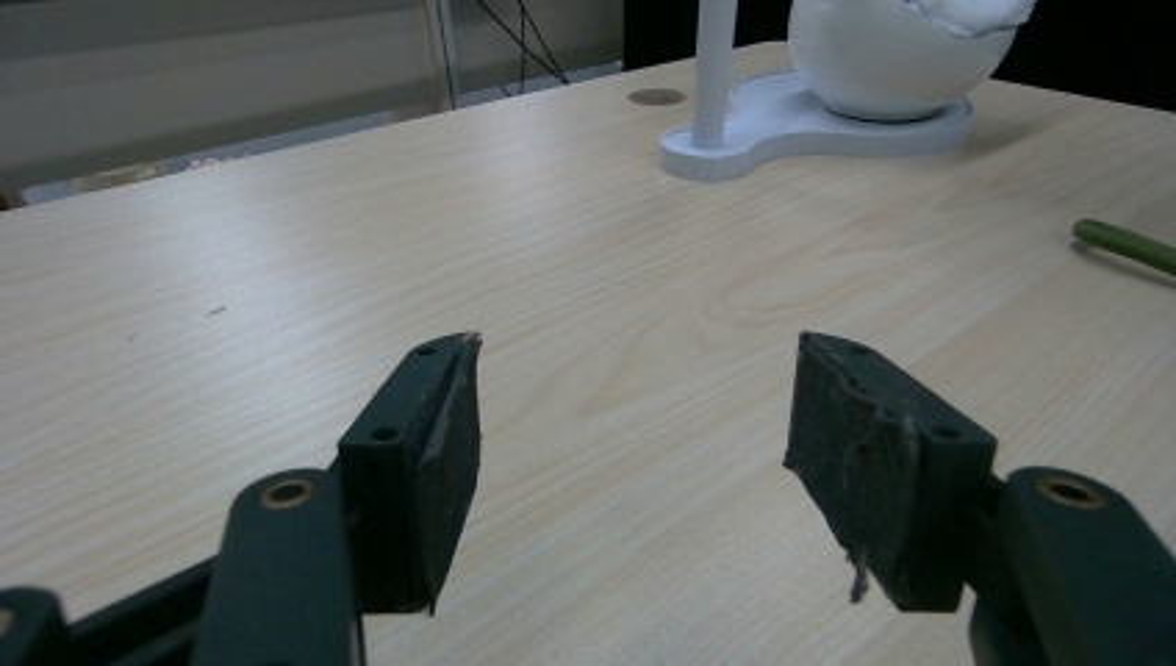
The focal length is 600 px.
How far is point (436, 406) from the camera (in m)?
0.082
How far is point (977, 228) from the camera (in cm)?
30.3
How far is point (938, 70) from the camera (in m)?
0.352
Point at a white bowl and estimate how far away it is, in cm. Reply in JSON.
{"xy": [883, 67], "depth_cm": 35.4}
